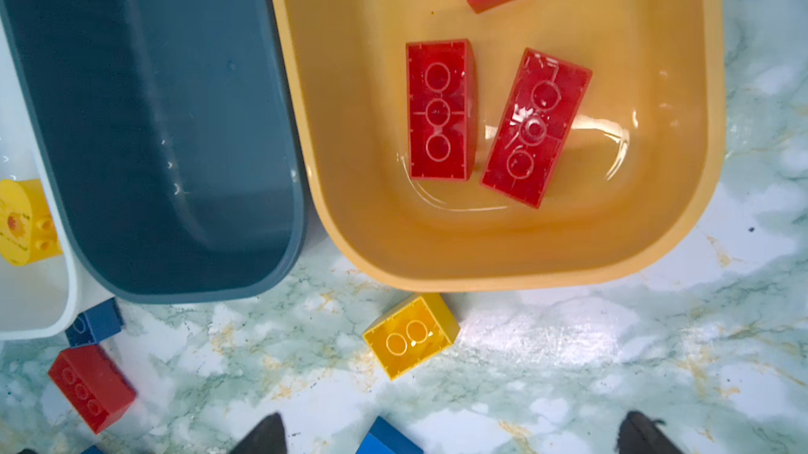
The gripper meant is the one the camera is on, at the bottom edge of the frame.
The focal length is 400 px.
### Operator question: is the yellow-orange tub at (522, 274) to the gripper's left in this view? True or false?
False

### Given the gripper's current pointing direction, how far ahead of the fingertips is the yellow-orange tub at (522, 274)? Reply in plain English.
Measured along the approach axis, the fingertips are short of the yellow-orange tub at (522, 274) by 7.3 cm.

